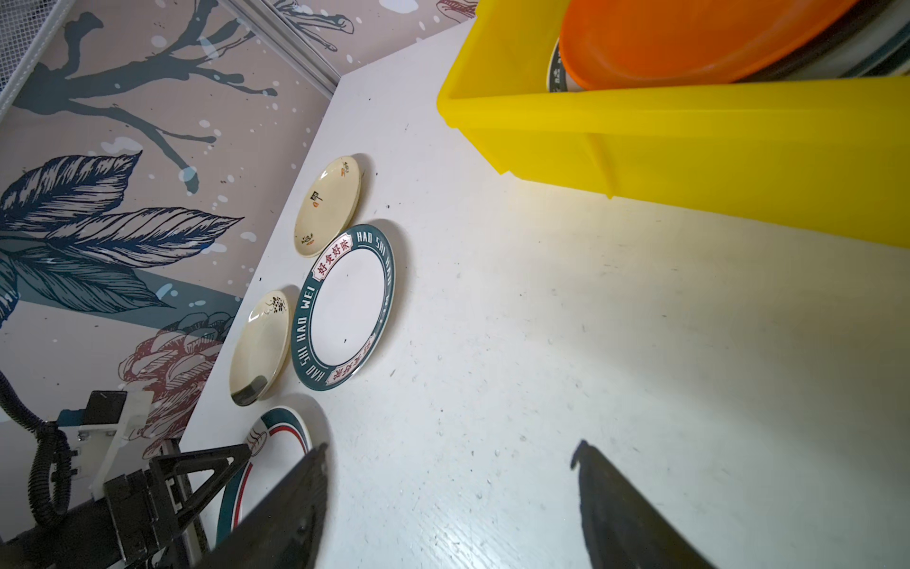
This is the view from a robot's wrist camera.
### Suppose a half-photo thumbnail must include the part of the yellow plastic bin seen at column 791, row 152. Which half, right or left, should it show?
Right

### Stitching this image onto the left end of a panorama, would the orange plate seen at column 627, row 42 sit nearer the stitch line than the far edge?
Yes

